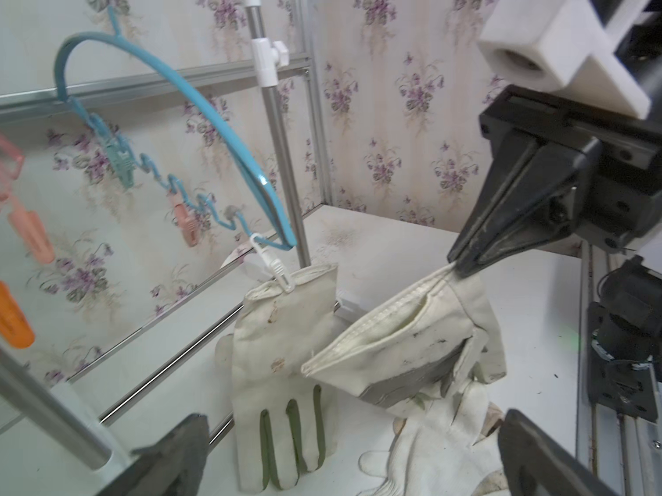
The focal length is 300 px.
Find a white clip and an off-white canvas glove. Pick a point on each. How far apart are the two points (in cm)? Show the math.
White clip: at (288, 281), depth ≈ 32.1 cm
Off-white canvas glove: at (285, 422), depth ≈ 36.5 cm
Offset across the image ≈ 16.7 cm
Depth offset = 36.5 − 32.1 = 4.4 cm
Total distance = √(offset across the image² + depth offset²) = √(16.7² + 4.4²) = 17.3 cm
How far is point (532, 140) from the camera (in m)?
0.17
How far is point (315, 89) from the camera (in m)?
0.85
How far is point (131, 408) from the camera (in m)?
0.45
